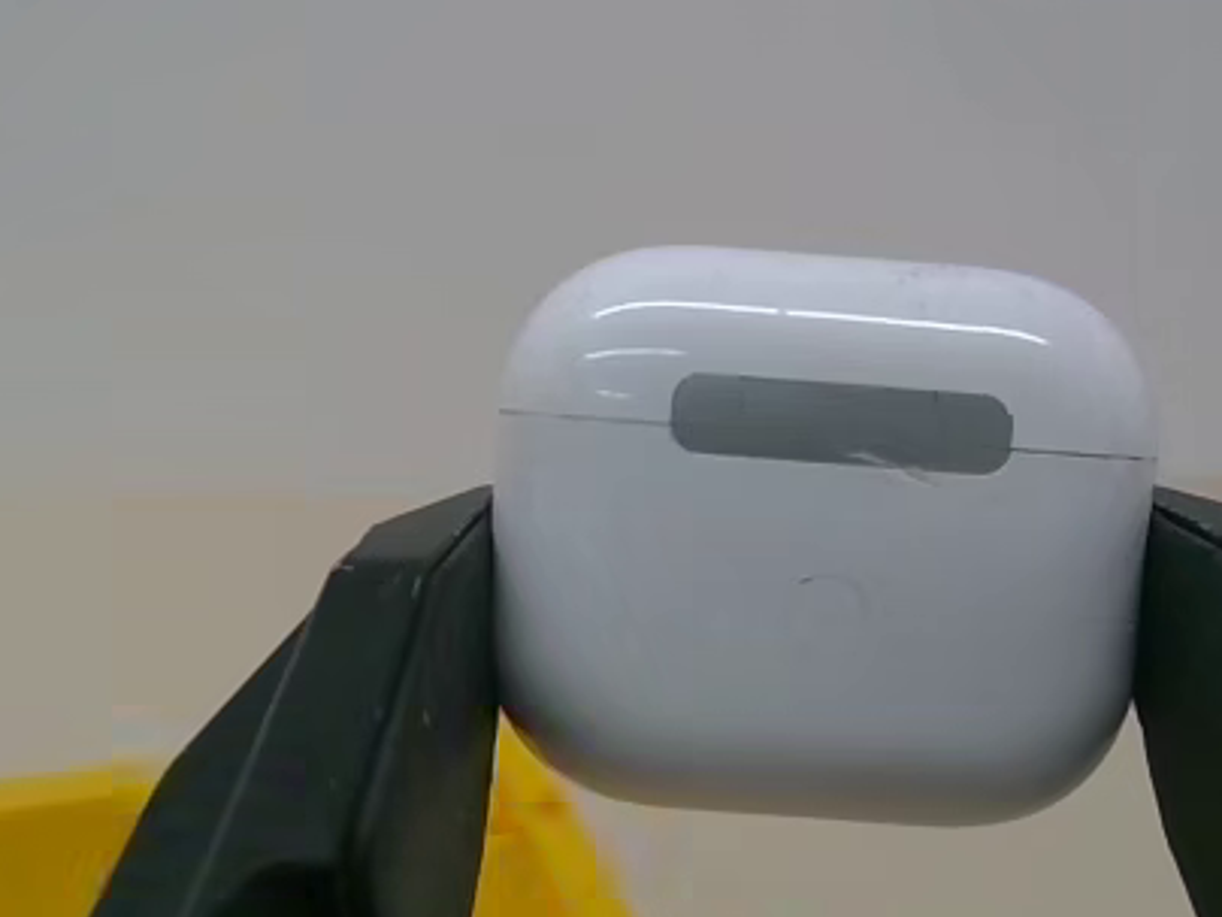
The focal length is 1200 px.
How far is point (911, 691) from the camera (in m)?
0.09
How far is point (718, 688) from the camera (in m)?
0.09
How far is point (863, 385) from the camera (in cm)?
8.6
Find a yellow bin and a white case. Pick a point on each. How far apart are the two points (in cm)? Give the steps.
Yellow bin: pixel (10, 857), depth: about 20.9 cm
White case: pixel (824, 506), depth: about 8.7 cm
Difference in the image plane: about 14.8 cm
Depth difference = 20.9 - 8.7 = 12.2 cm
Straight-line distance = sqrt(difference in the image plane^2 + depth difference^2) = sqrt(14.8^2 + 12.2^2) = 19.2 cm
